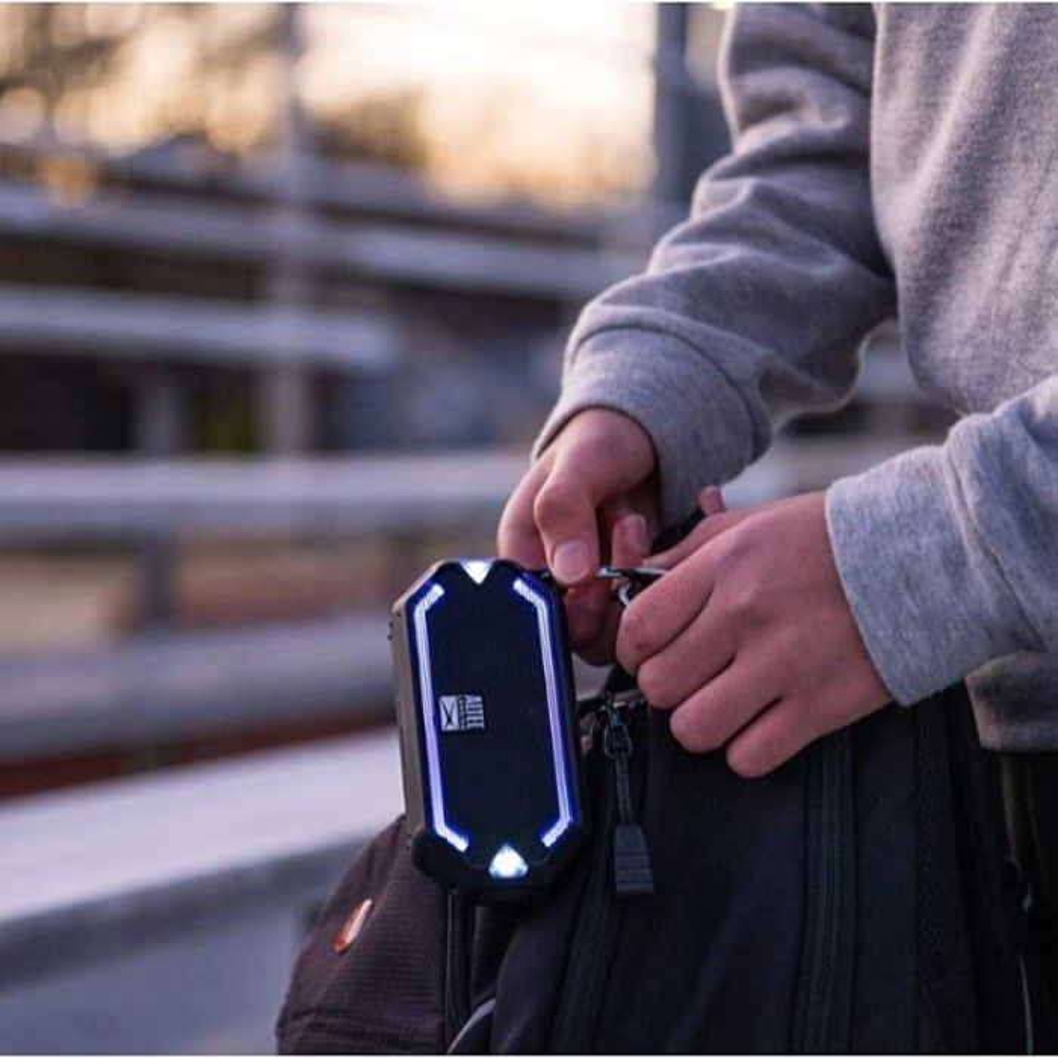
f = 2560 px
Input: Quick one: depth of the rugged speaker housing, in millimeters?
Output: 917 millimetres.
Input: How much distance lies between the black backpack at (718, 921) and the rugged speaker housing at (488, 729), point to point, in millimeters?
Output: 106 millimetres.
Input: From the camera, how far is the black backpack, in millimeters?
Output: 895 millimetres.
Input: distance from camera to the carabiner clip, in millimeters?
Output: 954 millimetres.
Input: Please give distance of the hoodie cuff at (918, 573) from the carabiner clip at (631, 579). [millimeters]
Output: 130 millimetres.
Input: Depth estimate for the hoodie cuff at (918, 573), please. [millimeters]
Output: 863 millimetres.
Input: Tell me the distance from the viewpoint to the spot at pixel (572, 448). [millimeters]
Output: 1009 millimetres.
Input: Can you tell me whether the spot at pixel (848, 275) or the spot at pixel (750, 797) is closer to the camera?
Output: The spot at pixel (750, 797).
